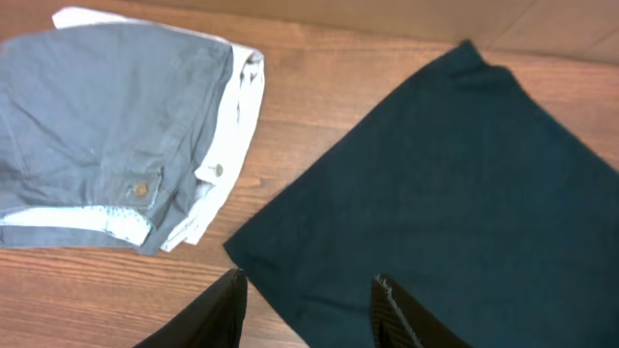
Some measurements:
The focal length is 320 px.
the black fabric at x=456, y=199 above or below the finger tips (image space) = above
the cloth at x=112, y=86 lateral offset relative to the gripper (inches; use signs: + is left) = 9
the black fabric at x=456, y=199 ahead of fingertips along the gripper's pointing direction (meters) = 0.31
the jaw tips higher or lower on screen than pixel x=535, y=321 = higher
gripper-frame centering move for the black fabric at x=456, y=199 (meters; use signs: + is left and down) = [-0.20, 0.15]
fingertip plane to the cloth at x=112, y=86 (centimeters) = 29
